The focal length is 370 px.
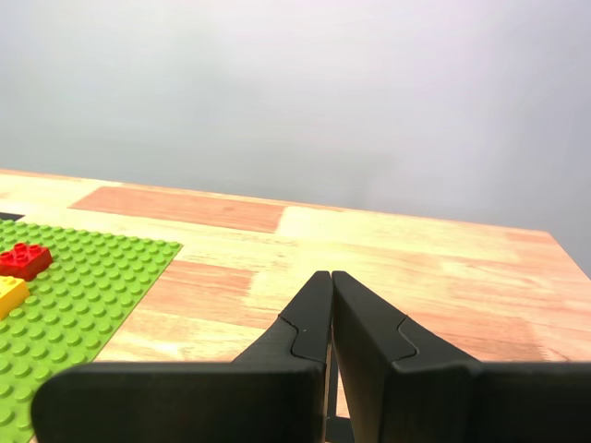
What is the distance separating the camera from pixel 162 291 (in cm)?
35.2

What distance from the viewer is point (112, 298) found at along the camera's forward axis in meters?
0.332

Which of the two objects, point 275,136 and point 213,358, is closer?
point 213,358

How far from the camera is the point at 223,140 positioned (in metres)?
1.043

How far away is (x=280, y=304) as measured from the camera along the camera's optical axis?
345 millimetres

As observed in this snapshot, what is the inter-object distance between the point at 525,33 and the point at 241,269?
85.9 centimetres

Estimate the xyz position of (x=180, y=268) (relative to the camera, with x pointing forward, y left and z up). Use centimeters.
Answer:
(38.4, 12.8, -4.9)

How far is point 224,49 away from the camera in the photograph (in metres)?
0.923

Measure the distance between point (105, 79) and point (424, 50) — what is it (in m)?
0.843

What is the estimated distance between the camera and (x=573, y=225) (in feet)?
3.354

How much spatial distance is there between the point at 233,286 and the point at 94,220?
8.99 inches

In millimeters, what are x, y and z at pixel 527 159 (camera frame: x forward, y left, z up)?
(951, -595, 164)

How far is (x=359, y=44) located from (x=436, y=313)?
0.743 meters

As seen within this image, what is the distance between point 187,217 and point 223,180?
0.646m

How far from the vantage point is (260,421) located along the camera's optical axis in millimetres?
36

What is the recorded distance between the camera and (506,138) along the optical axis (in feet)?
3.067

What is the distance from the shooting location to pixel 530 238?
473mm

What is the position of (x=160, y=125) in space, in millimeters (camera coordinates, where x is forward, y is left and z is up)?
(1043, 406, 274)

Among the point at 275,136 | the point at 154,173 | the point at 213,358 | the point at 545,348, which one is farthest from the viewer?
the point at 154,173

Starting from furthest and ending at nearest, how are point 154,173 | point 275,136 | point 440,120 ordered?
point 154,173
point 275,136
point 440,120

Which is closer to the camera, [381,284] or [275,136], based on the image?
[381,284]

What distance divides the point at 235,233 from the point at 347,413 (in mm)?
257

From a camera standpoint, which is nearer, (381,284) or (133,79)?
(381,284)
